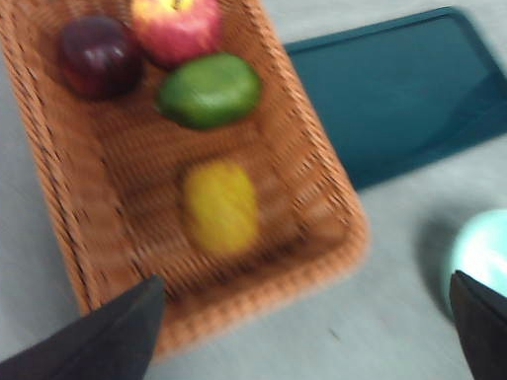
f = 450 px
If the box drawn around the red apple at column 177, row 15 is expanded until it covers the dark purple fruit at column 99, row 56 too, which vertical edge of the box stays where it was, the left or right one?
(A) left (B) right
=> B
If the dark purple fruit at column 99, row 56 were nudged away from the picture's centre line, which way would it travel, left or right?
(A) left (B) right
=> A
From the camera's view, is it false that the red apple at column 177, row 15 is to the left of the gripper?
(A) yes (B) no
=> B
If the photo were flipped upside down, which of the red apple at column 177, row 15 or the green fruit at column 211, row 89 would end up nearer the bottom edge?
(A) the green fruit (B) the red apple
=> B
